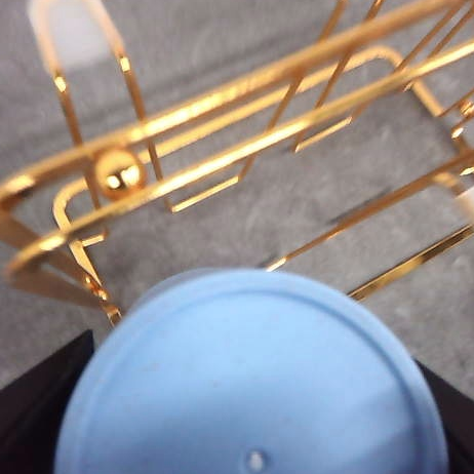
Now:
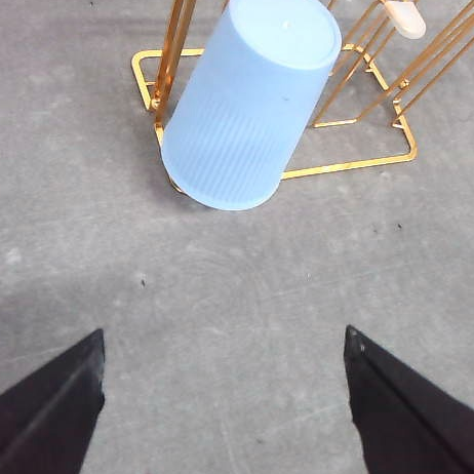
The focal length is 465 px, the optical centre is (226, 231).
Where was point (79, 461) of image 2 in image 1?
on the gripper
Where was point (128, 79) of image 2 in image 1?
hidden
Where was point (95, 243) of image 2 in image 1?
out of view
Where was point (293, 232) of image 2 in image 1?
hidden
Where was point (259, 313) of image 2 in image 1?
out of view
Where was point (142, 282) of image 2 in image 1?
out of view
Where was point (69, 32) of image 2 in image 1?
out of view
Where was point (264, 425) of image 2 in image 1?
out of view
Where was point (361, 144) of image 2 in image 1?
[416, 224]
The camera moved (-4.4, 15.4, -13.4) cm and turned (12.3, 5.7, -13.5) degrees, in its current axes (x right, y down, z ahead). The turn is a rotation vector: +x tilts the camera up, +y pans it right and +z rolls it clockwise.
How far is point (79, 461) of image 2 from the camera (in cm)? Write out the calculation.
Match in image 1: it moves with the camera, so can't triangulate
Estimated depth ≈ 10.5 cm
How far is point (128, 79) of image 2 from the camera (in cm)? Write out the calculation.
Match in image 1: hidden, so can't triangulate
Estimated depth ≈ 36.7 cm
